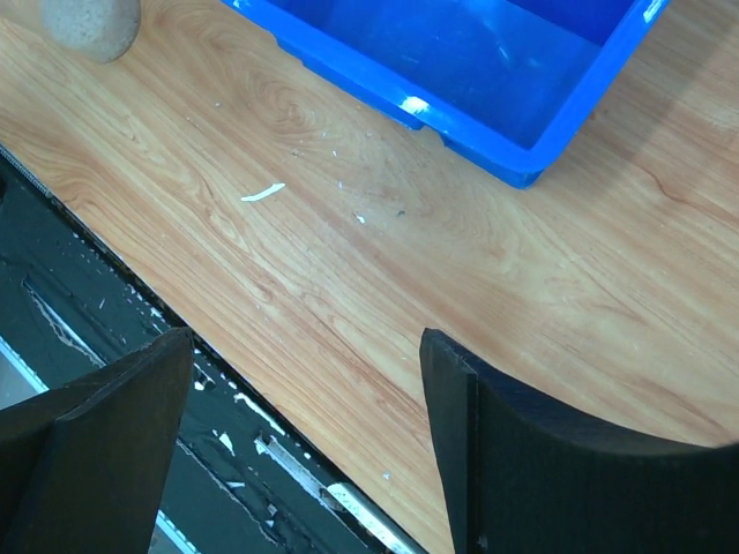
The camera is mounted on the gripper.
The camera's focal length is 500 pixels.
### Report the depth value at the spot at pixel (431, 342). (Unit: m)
0.137 meters

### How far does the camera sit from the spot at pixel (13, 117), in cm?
38.9 centimeters

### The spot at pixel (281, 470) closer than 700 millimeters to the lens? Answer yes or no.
Yes

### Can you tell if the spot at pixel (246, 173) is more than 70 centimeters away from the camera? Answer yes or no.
No

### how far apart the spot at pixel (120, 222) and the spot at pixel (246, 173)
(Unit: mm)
113 millimeters

